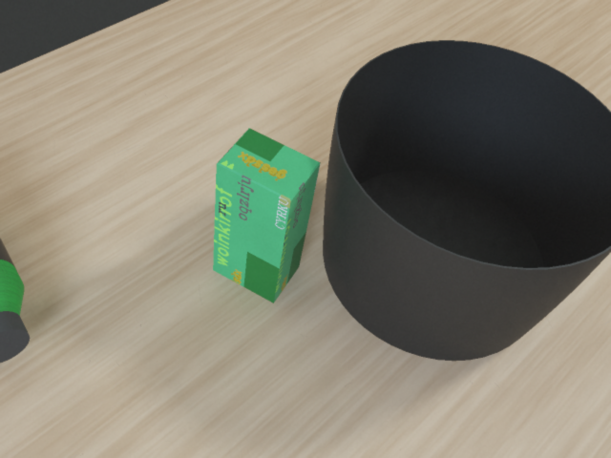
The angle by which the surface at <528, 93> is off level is 87 degrees.
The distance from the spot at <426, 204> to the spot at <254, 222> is 16.2 centimetres.
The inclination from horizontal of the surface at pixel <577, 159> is 86 degrees.
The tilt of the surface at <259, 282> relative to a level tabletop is 90 degrees.
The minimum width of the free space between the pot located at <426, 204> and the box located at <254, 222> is 0.8 centimetres.
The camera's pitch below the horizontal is 52 degrees.
